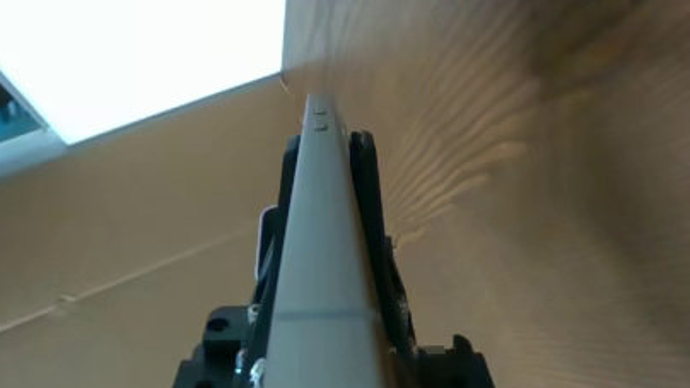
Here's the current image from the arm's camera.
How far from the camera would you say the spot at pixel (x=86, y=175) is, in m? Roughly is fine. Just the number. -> 0.79
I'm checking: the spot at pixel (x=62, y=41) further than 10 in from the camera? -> Yep.
